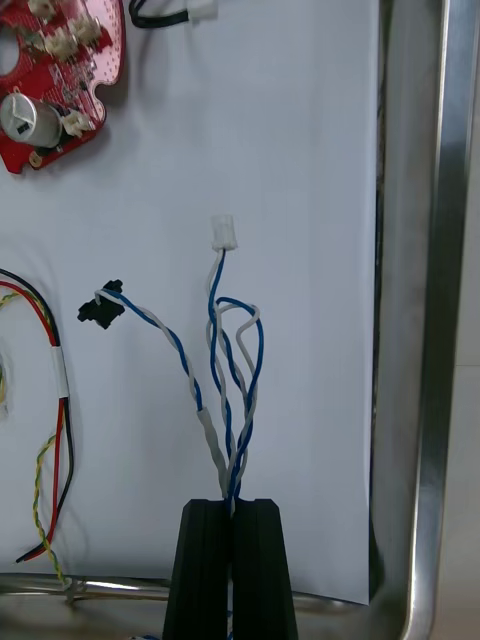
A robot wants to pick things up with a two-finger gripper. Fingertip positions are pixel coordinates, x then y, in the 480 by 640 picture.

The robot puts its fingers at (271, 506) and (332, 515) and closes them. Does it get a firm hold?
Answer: No

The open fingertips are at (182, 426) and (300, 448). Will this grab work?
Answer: Yes

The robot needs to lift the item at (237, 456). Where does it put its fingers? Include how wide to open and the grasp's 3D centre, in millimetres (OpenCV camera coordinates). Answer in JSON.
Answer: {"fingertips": [[208, 444], [268, 456]], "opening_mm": 26, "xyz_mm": [3, 56, 170]}

